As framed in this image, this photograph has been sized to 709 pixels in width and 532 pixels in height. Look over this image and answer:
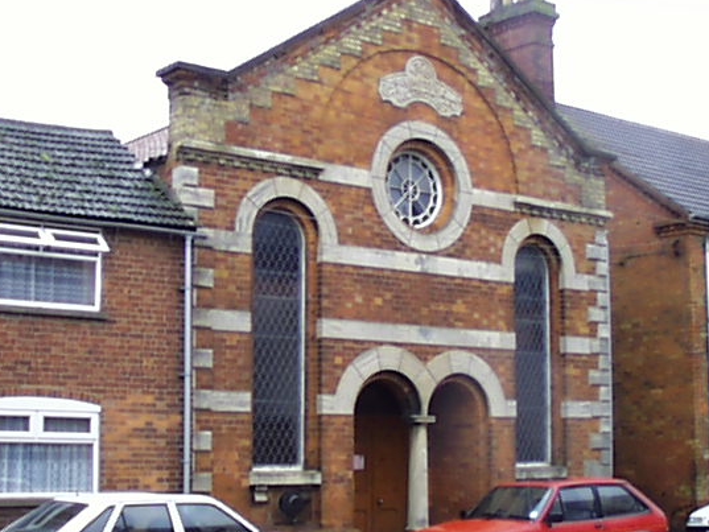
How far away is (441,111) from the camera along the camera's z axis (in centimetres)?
2062

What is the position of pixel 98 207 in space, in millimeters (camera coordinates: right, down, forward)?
(-3321, -753, 16614)

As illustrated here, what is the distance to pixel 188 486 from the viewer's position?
55.1 feet

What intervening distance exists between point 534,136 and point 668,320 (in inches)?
235

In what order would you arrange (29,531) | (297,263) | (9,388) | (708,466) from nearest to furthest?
(29,531) → (9,388) → (297,263) → (708,466)

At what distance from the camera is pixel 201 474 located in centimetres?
1701

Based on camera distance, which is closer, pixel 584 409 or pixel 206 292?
pixel 206 292

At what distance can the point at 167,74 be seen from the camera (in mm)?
17785

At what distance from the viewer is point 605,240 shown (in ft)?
74.7

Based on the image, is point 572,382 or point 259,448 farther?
point 572,382

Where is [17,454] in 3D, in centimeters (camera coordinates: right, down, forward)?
(-414, 232, 1574)

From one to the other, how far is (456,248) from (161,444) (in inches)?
239

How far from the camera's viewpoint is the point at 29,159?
17058mm

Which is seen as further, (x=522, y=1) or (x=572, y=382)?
(x=522, y=1)

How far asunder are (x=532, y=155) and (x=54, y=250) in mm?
8932

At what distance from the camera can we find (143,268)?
16.9 metres

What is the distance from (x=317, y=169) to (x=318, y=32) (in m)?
2.10

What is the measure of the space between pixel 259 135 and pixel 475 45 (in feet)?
15.8

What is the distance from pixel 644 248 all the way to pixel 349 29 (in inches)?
373

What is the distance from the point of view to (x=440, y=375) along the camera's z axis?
19943 mm

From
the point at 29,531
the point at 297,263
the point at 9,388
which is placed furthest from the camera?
the point at 297,263

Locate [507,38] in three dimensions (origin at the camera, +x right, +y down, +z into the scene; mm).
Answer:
(3205, -4753, 26771)

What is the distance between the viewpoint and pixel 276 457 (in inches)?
720
